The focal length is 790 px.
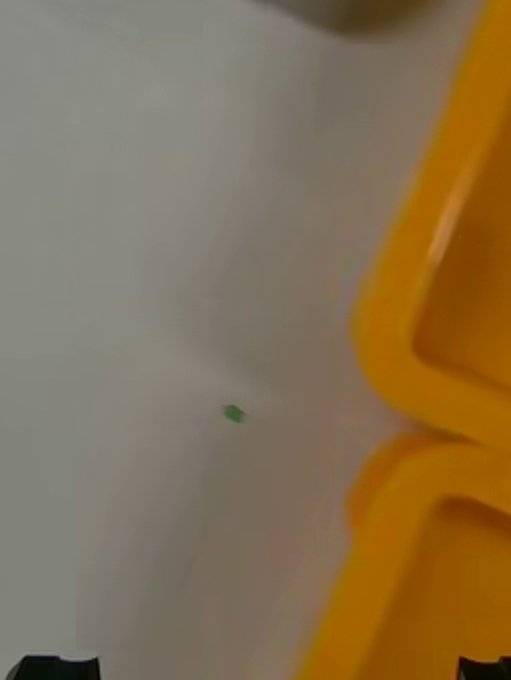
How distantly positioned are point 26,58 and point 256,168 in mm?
93

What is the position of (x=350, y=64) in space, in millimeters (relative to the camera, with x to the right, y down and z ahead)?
(35, -101, 284)

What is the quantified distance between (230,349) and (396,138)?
9.8cm

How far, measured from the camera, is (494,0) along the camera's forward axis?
0.220m

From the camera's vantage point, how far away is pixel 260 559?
0.290 m

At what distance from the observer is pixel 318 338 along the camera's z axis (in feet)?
0.942

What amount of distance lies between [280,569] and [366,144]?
158mm

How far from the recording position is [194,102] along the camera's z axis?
284 mm

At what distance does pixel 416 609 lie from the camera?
0.288 m

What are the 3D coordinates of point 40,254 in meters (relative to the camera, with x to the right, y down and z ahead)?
(-0.077, -0.031, 0.286)

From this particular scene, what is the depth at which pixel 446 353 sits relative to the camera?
0.285 meters

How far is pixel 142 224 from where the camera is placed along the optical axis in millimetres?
285

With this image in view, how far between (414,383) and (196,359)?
94 mm

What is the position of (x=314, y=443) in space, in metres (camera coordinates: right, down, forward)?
(0.022, 0.037, 0.289)

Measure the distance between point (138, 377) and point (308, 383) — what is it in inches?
2.41

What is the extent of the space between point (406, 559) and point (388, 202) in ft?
0.421

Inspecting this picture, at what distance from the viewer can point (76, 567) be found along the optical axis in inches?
11.41

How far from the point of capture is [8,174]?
0.286 meters
